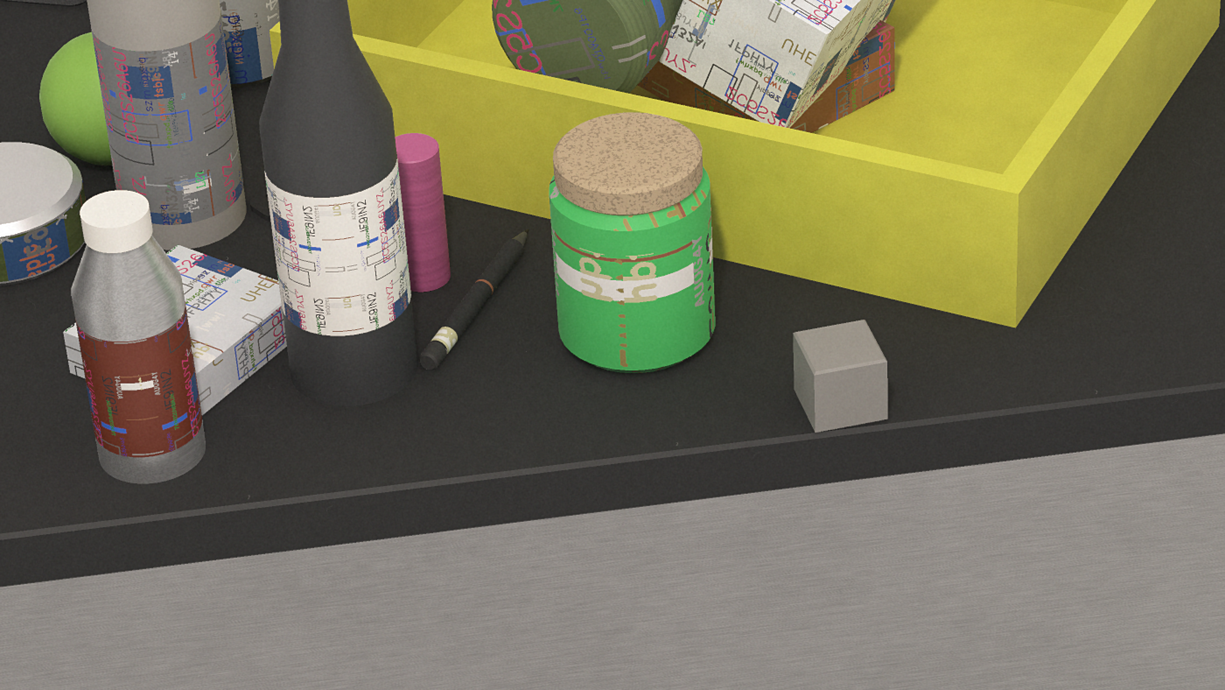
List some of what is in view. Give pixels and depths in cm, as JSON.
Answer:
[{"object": "bottle", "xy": [136, 345], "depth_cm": 153.9}, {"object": "jar", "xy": [632, 242], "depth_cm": 158.4}]

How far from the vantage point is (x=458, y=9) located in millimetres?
1912

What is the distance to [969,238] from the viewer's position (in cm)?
163.1

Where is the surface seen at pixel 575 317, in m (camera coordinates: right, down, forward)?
(-0.017, -0.013, 1.623)

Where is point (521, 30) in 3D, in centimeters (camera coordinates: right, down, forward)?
(-4.5, -15.5, 172.8)

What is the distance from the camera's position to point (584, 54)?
1719 mm

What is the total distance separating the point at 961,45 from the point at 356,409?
426 millimetres

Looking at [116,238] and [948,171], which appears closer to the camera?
[116,238]

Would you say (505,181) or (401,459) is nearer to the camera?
(401,459)

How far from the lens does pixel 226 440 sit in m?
1.606

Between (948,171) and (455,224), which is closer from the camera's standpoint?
(948,171)

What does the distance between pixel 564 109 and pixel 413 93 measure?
0.281 ft

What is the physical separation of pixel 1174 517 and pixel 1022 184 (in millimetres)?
1097

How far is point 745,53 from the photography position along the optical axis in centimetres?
171.5

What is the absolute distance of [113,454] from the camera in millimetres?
1578

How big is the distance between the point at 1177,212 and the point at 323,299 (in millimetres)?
431

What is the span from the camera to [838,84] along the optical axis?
1787mm

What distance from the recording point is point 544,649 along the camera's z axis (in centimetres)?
257.2
